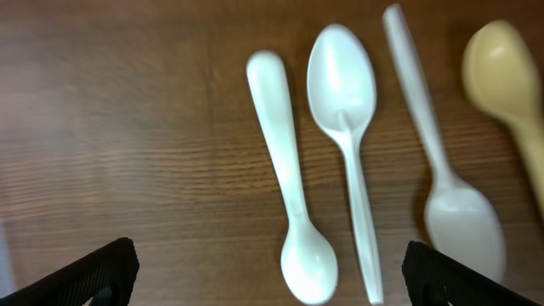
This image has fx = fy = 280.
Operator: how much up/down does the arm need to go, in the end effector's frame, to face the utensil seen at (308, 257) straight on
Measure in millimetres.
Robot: Approximately 58 millimetres down.
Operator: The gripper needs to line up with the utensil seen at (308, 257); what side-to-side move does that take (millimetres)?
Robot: Estimate: 24 millimetres right.
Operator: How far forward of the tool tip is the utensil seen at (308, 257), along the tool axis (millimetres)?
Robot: About 55 millimetres, forward only.
